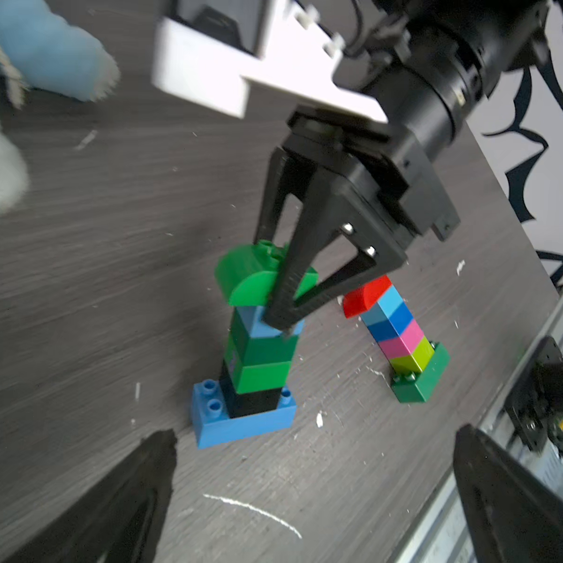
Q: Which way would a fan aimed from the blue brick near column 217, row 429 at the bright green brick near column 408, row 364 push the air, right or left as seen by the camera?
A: right
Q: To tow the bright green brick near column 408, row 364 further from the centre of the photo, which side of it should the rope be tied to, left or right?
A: right
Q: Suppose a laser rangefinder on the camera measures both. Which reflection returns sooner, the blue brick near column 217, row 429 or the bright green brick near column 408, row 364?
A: the blue brick
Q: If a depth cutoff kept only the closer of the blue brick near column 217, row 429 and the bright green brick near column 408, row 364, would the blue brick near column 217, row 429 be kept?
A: yes
